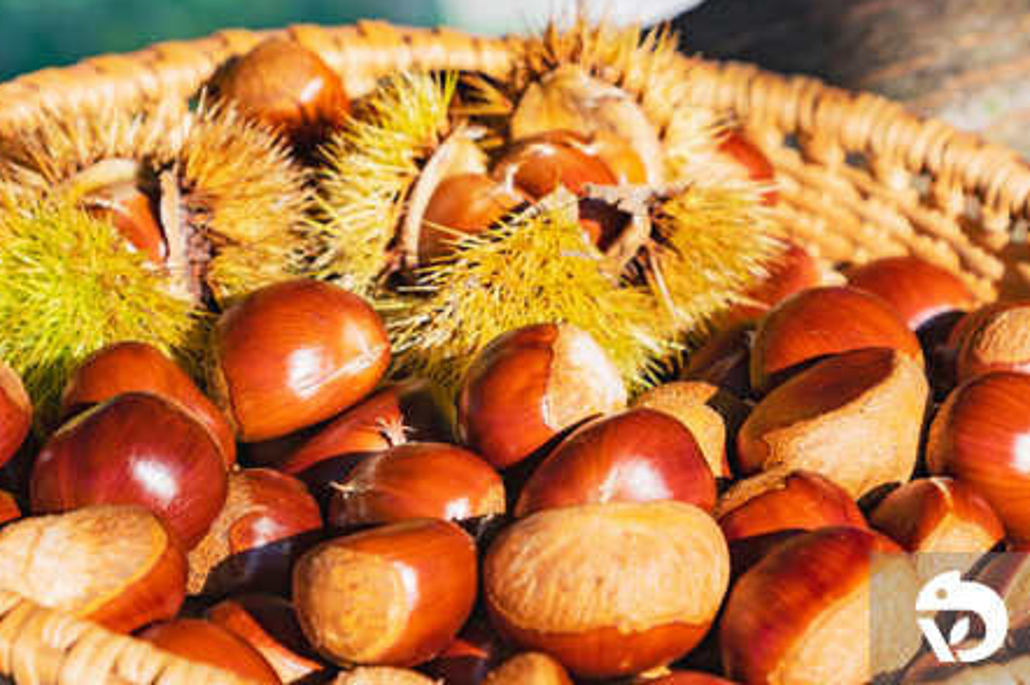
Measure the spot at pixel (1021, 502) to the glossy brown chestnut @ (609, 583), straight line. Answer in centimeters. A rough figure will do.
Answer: 8 centimeters
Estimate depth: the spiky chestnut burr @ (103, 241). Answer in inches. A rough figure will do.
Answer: 14 inches
